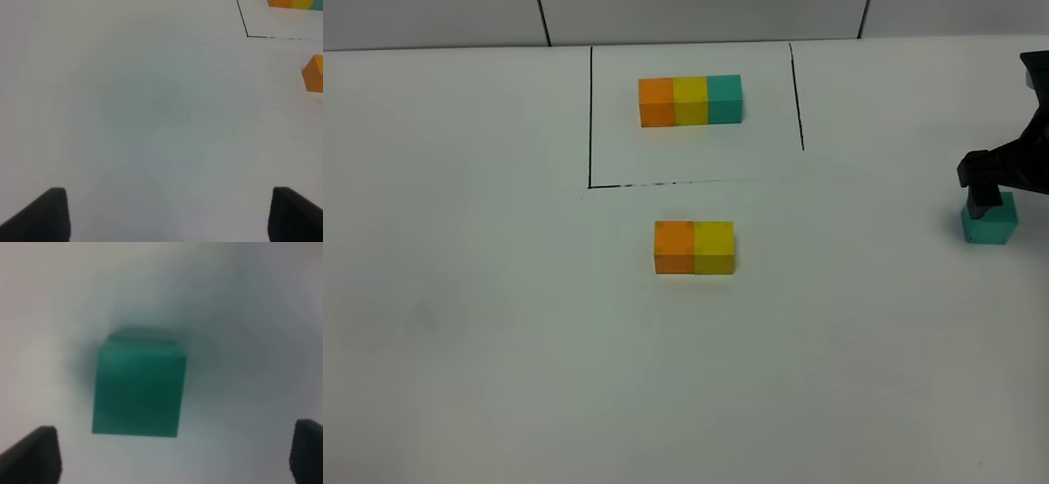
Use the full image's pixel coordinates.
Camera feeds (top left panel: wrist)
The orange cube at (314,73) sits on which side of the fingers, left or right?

Confirmed: right.

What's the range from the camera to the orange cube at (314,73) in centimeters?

Somewhere near 37.4 centimetres.

